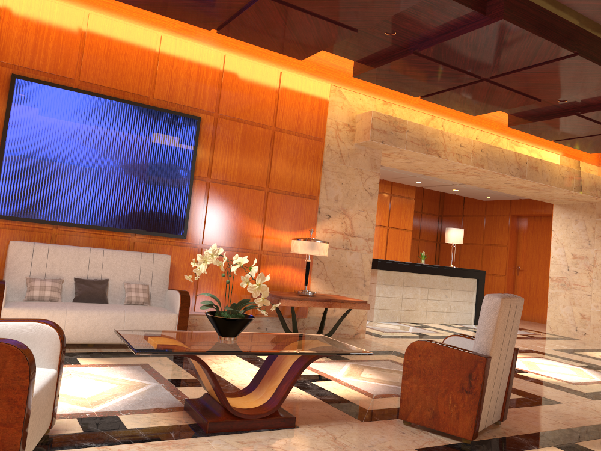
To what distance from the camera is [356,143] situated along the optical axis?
297 inches

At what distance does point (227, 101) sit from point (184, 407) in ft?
13.2

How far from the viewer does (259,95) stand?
22.1 feet

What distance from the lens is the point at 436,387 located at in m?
3.58

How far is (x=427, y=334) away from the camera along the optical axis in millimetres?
8880

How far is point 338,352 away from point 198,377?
943 mm

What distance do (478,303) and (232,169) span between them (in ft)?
22.5

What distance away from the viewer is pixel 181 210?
6172 millimetres

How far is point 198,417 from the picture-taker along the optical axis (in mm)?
3306

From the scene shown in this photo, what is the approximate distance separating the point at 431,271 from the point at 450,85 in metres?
4.93

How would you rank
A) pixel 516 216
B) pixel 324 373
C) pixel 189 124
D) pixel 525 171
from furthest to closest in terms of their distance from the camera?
pixel 516 216
pixel 525 171
pixel 189 124
pixel 324 373

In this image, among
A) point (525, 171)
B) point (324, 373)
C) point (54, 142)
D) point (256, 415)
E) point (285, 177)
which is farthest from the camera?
point (525, 171)

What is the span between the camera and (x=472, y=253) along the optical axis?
49.0 ft

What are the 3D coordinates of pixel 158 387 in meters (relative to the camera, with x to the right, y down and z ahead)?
(-1.06, 1.21, 4.02)

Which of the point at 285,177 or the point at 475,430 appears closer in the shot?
the point at 475,430

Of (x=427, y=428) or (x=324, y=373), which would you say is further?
(x=324, y=373)

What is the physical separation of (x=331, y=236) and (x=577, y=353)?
4391 mm

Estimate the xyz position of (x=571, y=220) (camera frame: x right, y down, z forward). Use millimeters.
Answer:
(5680, -109, 11169)

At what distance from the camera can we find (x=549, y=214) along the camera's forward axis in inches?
517

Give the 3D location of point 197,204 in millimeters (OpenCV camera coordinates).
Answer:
(-1226, -255, 6330)

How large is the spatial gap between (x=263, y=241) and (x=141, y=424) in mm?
3744

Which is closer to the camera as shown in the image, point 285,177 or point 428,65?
point 428,65

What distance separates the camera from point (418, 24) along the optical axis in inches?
197
